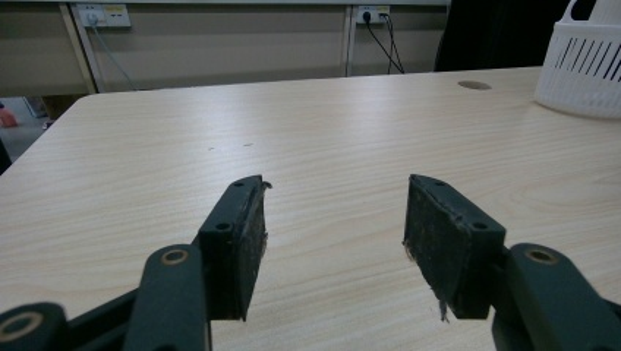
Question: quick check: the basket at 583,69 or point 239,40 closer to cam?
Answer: basket at 583,69

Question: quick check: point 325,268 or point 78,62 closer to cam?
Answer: point 325,268

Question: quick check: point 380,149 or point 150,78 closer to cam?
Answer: point 380,149

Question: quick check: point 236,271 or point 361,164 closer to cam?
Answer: point 236,271

